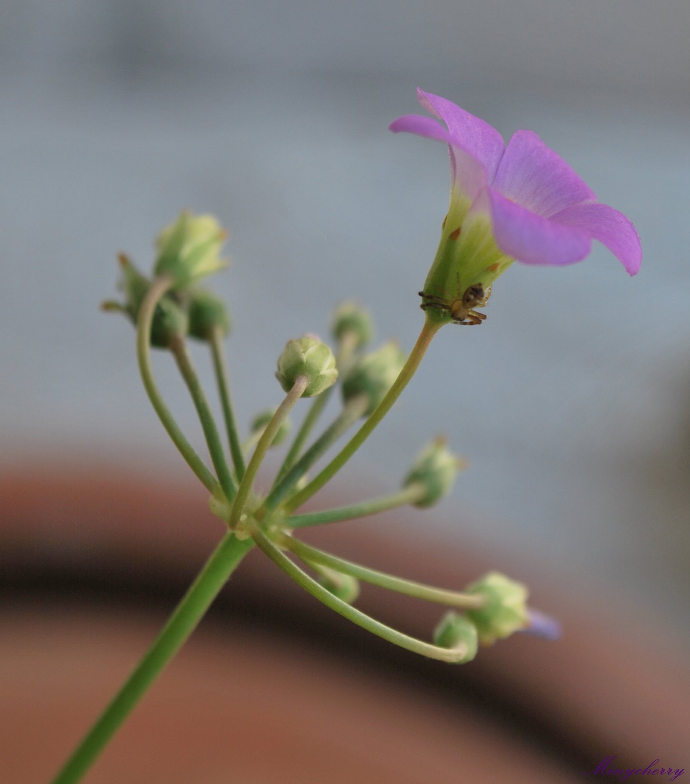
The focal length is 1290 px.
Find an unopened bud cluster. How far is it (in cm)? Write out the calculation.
Pixel: (184, 272)
Opposite edges: (159, 347), (200, 215)
Size in pixels = √((200 − 159)² + (347 − 215)²) = 138 px
Physical size ≈ 1.0 cm
Distance from the camera = focal length × physical size / size in pixels = 1290 × 1.0 / 138 = 9.3 cm
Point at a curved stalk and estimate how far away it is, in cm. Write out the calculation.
Pixel: (351, 610)
Opposite edges: (249, 532), (458, 662)
Size in pixels = √((458 − 249)² + (662 − 532)²) = 246 px
Physical size ≈ 1.5 cm
Distance from the camera = focal length × physical size / size in pixels = 1290 × 1.5 / 246 = 7.9 cm
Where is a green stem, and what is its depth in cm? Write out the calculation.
Pixel: (154, 389)
Opposite edges: (149, 288), (210, 492)
Size in pixels = √((210 − 149)² + (492 − 288)²) = 213 px
Physical size ≈ 1.4 cm
Distance from the camera = focal length × physical size / size in pixels = 1290 × 1.4 / 213 = 8.5 cm
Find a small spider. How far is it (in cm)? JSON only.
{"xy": [461, 304], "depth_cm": 7.7}
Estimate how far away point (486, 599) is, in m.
0.095
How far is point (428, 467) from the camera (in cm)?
10.1
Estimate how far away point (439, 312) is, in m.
0.077
